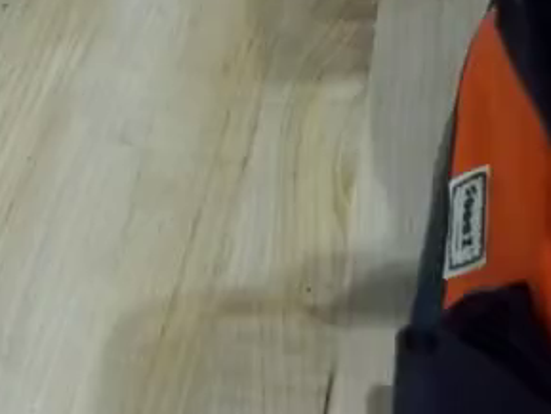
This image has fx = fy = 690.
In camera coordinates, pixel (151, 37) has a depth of 13 inches.
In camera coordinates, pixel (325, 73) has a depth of 13 inches.
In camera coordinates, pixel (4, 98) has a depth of 13 inches.
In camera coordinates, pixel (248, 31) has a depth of 13 inches.
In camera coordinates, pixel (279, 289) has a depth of 11 inches.
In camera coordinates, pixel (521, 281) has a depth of 7 inches.
